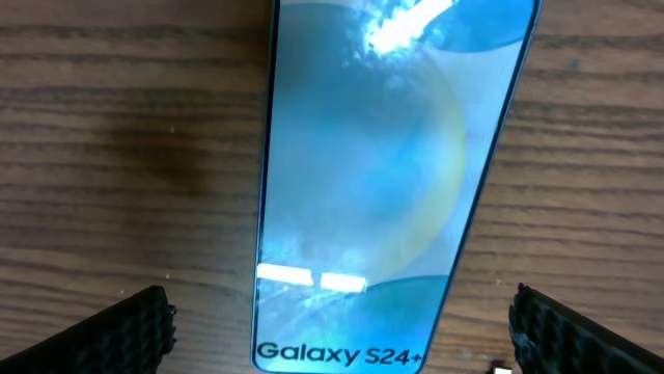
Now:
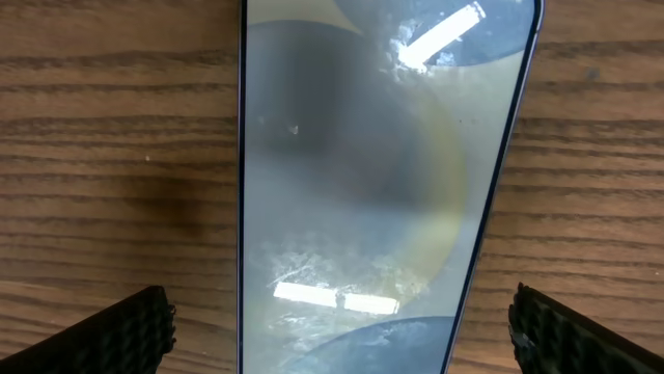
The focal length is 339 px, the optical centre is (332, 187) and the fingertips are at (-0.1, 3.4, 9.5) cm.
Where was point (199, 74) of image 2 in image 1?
[227, 50]
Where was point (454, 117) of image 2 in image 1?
[460, 97]
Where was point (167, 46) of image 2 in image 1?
[196, 21]
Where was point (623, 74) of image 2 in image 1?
[599, 65]
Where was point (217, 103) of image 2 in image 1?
[243, 78]
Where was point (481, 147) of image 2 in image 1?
[480, 124]
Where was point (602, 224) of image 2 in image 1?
[573, 195]
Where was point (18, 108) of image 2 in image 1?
[41, 76]
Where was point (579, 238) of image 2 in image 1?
[554, 207]
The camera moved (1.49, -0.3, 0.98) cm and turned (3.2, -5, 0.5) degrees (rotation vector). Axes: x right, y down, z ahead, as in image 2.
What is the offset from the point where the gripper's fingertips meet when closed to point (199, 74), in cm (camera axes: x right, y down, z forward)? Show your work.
Match in image 1: (227, 50)
Lens distortion: small
With the camera's turn undone = (227, 50) rotated by (-3.2, 5, -0.5) degrees = (259, 75)
Parallax in x = 259 - 199 = 60 px
Pixels from centre = 259 - 332 = -73 px
Depth = (focal length * move right - pixels from centre * move ahead) / parallax = (339 * 1.49 - (-73) * 0.98) / 60 = (505.11 - (-71.54)) / 60 = 576.65 / 60 = 9.6 cm
Right of the camera = (x - centre x) * depth / focal length = (199 - 332) * 9.6 / 339 = -3.8 cm
Down from the camera = (y - centre y) * depth / focal length = (74 - 187) * 9.6 / 339 = -3.2 cm
Offset = (right, down, depth) - fingertips = (-3.8, -3.2, 9.6) - (-0.1, 3.4, 9.5) = (-3.7, -6.6, 0.1) cm
Would closing now pinch that exact spot? no
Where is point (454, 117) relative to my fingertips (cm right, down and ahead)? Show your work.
Match in image 1: (460, 97)
Lens distortion: small
With the camera's turn undone = (460, 97) rotated by (-3.2, 5, -0.5) degrees = (492, 113)
Parallax in x = 492 - 454 = 38 px
Pixels from centre = 492 - 332 = 160 px
Depth = (focal length * move right - pixels from centre * move ahead) / parallax = (339 * 1.49 - 160 * 0.98) / 38 = (505.11 - 156.8) / 38 = 348.31 / 38 = 9.2 cm
Right of the camera = (x - centre x) * depth / focal length = (454 - 332) * 9.2 / 339 = 3.3 cm
Down from the camera = (y - centre y) * depth / focal length = (117 - 187) * 9.2 / 339 = -1.9 cm
Offset = (right, down, depth) - fingertips = (3.3, -1.9, 9.2) - (-0.1, 3.4, 9.5) = (3.4, -5.3, -0.3) cm
Would closing now pinch that exact spot? no
